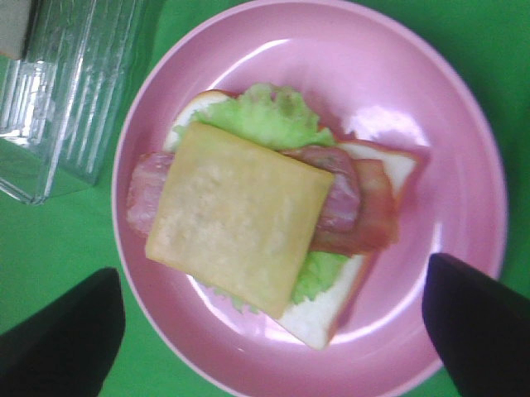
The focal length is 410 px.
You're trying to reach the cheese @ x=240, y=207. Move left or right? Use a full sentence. To reach the cheese @ x=240, y=207, the hand has to go left.
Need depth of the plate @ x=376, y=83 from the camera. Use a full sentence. The distance between the lens and the plate @ x=376, y=83 is 8.0in.
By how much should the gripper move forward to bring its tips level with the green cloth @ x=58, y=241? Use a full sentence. The axial distance from the jaws to the green cloth @ x=58, y=241 is 7.3in.
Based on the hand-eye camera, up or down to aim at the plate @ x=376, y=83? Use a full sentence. In my own camera frame, to point at the plate @ x=376, y=83 I have to go up.
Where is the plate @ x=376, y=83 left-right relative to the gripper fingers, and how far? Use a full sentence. The off-center distance of the plate @ x=376, y=83 from the gripper centerline is 2.2in right.
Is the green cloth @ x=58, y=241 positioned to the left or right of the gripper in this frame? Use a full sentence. Aligning the TCP with the green cloth @ x=58, y=241 requires a shift to the left.
